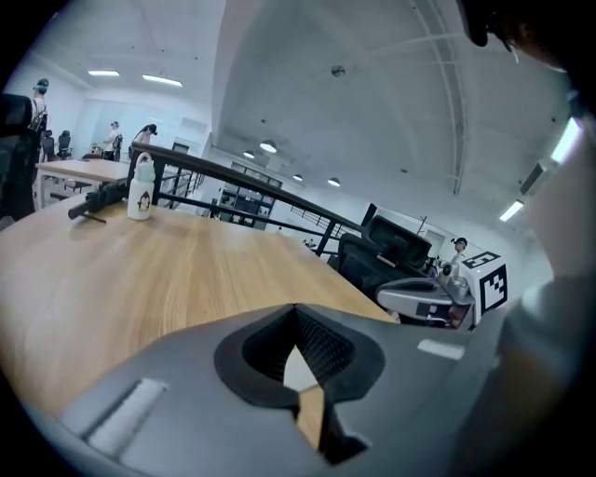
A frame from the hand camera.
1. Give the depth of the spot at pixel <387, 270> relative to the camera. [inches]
22.7 inches.
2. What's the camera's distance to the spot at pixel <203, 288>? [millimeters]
256 millimeters.
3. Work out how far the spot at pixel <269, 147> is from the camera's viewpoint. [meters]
3.867 meters.
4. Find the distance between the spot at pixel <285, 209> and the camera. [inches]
270.6 inches.
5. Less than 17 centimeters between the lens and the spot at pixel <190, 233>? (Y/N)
N.
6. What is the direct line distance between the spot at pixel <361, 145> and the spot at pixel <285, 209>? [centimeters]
436.3 centimeters.
